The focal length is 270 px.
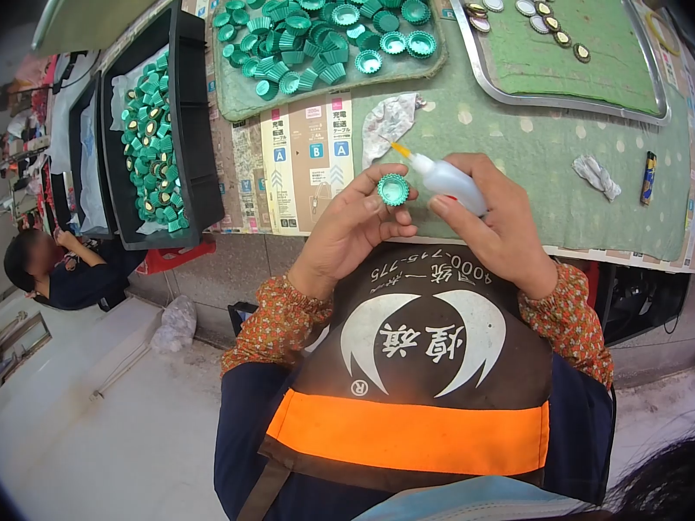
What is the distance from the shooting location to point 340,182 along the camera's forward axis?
0.349 metres

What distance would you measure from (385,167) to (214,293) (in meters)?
1.768

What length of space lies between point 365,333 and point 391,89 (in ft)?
0.938

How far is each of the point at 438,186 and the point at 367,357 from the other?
0.535ft

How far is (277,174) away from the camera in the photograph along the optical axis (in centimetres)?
37.4

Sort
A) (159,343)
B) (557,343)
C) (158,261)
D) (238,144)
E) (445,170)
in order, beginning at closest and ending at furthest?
(445,170)
(557,343)
(238,144)
(158,261)
(159,343)

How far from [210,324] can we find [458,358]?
2.011 metres

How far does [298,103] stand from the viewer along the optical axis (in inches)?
12.74

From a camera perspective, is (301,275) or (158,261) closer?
(301,275)

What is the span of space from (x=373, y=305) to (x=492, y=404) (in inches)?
6.20

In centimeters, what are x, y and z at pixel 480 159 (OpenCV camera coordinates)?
(10.9, -8.3, 18.9)

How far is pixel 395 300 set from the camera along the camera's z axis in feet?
0.904

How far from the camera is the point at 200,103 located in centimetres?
33.7

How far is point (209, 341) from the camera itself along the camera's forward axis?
1.847 metres

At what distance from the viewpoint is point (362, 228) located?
1.046 feet

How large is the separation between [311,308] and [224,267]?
1.437m

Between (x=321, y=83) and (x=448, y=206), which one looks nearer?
(x=448, y=206)

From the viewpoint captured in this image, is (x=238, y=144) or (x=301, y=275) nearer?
(x=301, y=275)

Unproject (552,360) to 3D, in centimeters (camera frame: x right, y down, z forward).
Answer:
(19.6, 9.5, 18.6)

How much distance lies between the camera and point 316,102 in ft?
1.028

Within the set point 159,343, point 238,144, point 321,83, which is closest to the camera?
point 321,83

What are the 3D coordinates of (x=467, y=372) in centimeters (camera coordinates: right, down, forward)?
(10.3, 9.6, 20.0)

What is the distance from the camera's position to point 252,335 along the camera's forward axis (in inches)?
13.75
